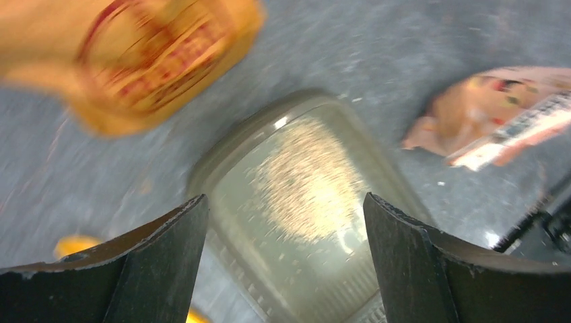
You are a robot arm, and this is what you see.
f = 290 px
the bag at pixel <127, 55> distance along gripper axis:
6.6 inches
L/R of the bag at pixel <127, 55> w.r.t. gripper:
left
